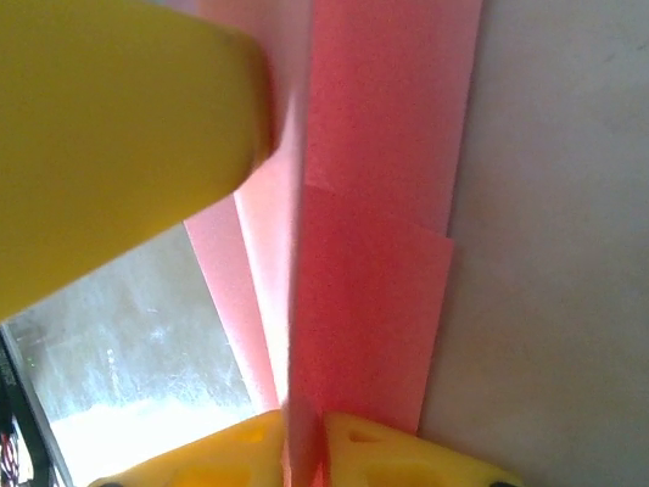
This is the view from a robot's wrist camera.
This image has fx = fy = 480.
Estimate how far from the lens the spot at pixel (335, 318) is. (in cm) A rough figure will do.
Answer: 8cm
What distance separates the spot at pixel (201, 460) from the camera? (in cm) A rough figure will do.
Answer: 7cm
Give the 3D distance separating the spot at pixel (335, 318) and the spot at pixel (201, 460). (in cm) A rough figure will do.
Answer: 3cm
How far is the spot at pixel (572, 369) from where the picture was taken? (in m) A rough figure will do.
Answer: 0.06m
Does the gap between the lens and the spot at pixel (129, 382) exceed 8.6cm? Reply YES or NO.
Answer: YES
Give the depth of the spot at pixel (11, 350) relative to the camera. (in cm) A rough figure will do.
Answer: 36cm
